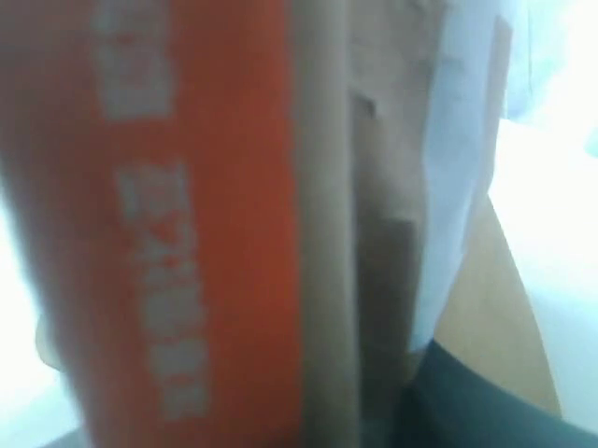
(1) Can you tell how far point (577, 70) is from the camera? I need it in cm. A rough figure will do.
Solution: 47 centimeters from the camera.
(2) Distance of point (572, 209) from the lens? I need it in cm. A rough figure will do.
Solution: It's about 39 centimeters away.
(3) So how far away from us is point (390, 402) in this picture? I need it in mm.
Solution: Point (390, 402) sits about 67 millimeters away.
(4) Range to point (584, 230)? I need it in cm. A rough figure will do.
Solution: 37 centimeters or so.
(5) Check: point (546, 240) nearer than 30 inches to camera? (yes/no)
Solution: yes
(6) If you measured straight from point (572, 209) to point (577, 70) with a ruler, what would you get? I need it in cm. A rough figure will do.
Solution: Close to 17 centimeters.
